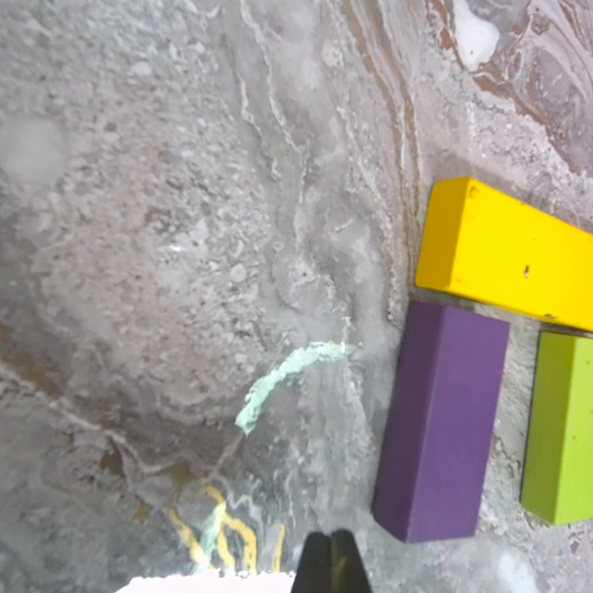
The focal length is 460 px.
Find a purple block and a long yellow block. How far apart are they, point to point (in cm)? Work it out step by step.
Purple block: pixel (452, 347), depth: about 12.6 cm
Long yellow block: pixel (507, 256), depth: about 13.5 cm
Offset across the image: about 3.0 cm
Depth offset = 13.5 - 12.6 = 0.9 cm
Total distance = sqrt(offset across the image^2 + depth offset^2) = sqrt(3.0^2 + 0.9^2) = 3.1 cm
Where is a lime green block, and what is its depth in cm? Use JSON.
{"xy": [579, 364], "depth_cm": 15.7}
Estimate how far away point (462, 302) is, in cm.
14.8
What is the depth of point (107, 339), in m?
0.096
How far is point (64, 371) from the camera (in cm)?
9.3
